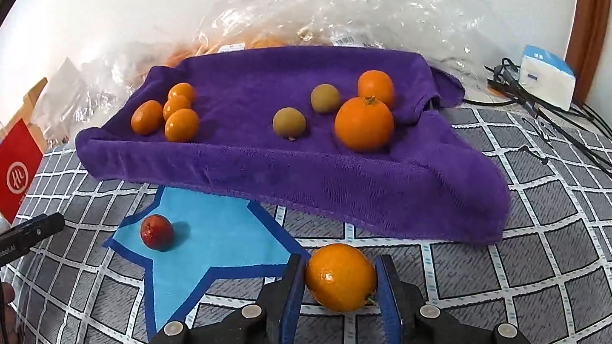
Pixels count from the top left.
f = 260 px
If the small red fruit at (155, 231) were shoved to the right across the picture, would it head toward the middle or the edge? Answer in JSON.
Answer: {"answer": "the middle"}
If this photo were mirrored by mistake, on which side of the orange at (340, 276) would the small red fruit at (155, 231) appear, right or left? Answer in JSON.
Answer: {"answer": "right"}
